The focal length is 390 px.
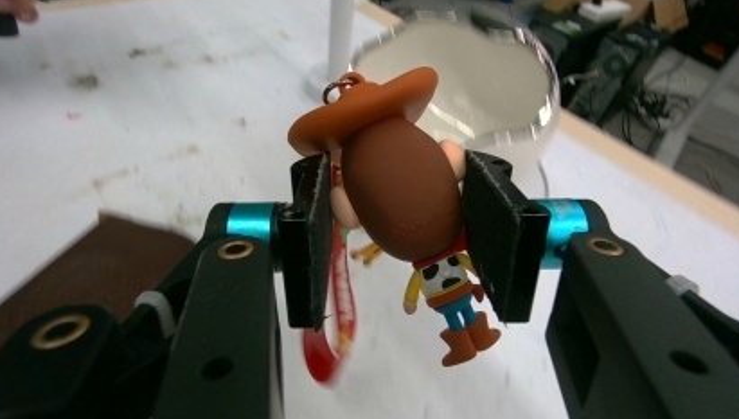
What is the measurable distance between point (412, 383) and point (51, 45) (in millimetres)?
473

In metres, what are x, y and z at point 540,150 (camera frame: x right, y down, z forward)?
(0.095, -0.033, 0.218)

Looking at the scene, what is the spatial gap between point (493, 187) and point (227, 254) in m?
0.062

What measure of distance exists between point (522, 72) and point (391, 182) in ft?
0.604

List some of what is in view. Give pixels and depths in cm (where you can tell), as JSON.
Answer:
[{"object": "red strap", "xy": [342, 322]}, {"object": "cowboy figure keychain", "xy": [409, 195], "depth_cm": 10.6}]

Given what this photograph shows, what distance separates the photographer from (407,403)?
193mm

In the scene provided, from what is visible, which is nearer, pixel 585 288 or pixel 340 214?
pixel 585 288

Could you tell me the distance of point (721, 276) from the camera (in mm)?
270

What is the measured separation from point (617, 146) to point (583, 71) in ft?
4.261

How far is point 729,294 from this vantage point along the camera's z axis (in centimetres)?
26.0

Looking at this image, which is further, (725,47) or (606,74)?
(725,47)

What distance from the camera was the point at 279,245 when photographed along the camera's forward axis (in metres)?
0.084

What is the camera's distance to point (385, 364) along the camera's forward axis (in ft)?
0.674

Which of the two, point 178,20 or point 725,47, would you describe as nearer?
point 178,20

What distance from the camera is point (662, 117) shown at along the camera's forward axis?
1.587 metres

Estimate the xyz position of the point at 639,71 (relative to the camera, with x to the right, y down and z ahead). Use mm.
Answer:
(981, -504, 1416)

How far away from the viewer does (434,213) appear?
0.106m

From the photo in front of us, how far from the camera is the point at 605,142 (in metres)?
0.386
